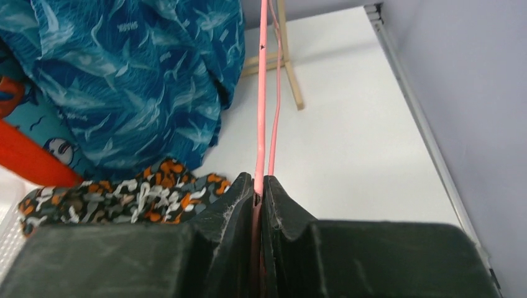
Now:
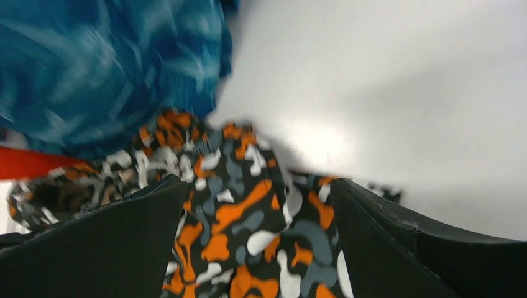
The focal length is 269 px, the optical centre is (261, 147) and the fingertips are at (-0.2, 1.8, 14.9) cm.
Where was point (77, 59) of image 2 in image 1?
[141, 113]
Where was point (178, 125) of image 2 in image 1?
[173, 171]
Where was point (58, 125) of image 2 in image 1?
[106, 150]
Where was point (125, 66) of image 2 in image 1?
[159, 124]
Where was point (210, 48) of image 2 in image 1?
[209, 126]
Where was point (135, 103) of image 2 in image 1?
[151, 150]
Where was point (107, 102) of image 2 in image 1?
[139, 144]
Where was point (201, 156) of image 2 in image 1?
[188, 193]
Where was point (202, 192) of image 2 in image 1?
[189, 212]
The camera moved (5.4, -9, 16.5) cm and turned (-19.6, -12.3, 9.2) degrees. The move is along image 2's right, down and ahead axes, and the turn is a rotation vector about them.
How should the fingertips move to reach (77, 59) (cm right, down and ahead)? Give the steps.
Match in image 1: (141, 113)
Lens distortion: small
Without the rotation = (141, 113) rotated by (19.6, 12.3, -9.2) degrees = (186, 34)
Shift in x = 186 - 77 = 109 px
Pixels from centre = 186 - 261 = -75 px
Depth = (focal length * move right - pixels from centre * move ahead) / shift = (269 * 5.4 - (-75) * 16.5) / 109 = (1452.6 - (-1237.5)) / 109 = 2690.1 / 109 = 24.7 cm
Right of the camera ≈ -17.1 cm
Down from the camera ≈ -8.2 cm
Offset = (right, down, depth) - fingertips = (-17.1, -8.2, 24.7) - (-0.2, 1.8, 14.9) = (-16.9, -10.0, 9.8) cm
Between the fingers? no
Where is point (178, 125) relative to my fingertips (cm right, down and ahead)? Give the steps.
Match in image 1: (173, 171)
Lens distortion: small
Without the rotation = (173, 171) rotated by (19.6, 12.3, -9.2) degrees = (230, 88)
Shift in x = 230 - 178 = 52 px
Pixels from centre = 230 - 261 = -31 px
Depth = (focal length * move right - pixels from centre * move ahead) / shift = (269 * 5.4 - (-31) * 16.5) / 52 = (1452.6 - (-511.5)) / 52 = 1964.1 / 52 = 37.8 cm
Right of the camera = (x - centre x) * depth / focal length = (178 - 261) * 37.8 / 269 = -11.7 cm
Down from the camera = (y - centre y) * depth / focal length = (125 - 147) * 37.8 / 269 = -3.1 cm
Offset = (right, down, depth) - fingertips = (-11.7, -3.1, 37.8) - (-0.2, 1.8, 14.9) = (-11.5, -4.9, 22.9) cm
Between the fingers? no
